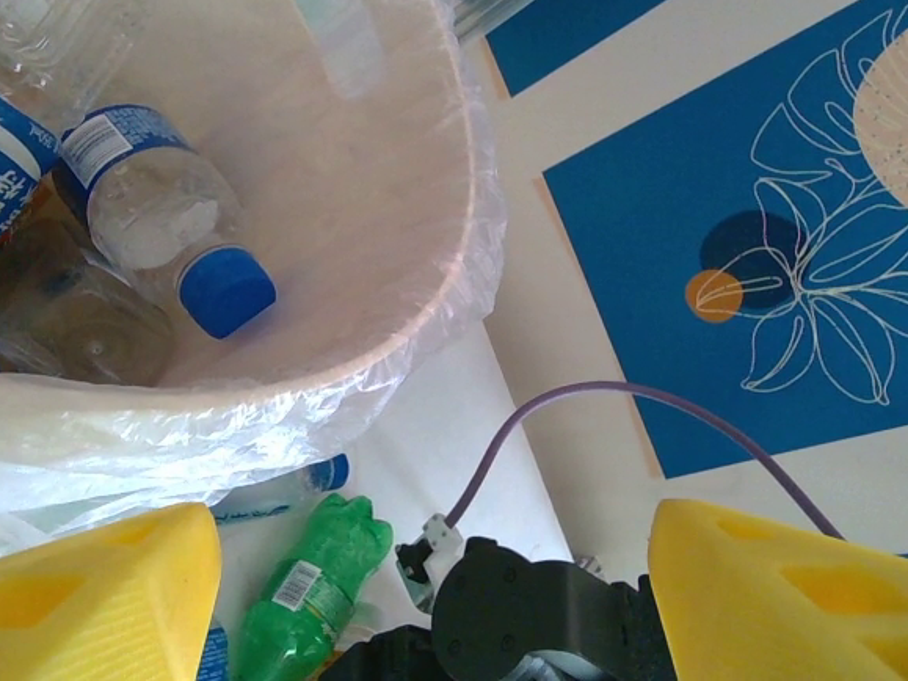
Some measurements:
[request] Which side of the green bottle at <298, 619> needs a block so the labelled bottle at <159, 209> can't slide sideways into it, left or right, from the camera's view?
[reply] left
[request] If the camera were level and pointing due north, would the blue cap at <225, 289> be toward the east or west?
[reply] west
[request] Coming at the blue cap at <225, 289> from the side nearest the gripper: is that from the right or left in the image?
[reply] right
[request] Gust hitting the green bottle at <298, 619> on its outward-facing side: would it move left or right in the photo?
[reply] right
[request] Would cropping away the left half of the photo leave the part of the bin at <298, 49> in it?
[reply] no
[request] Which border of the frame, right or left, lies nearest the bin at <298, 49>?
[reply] left
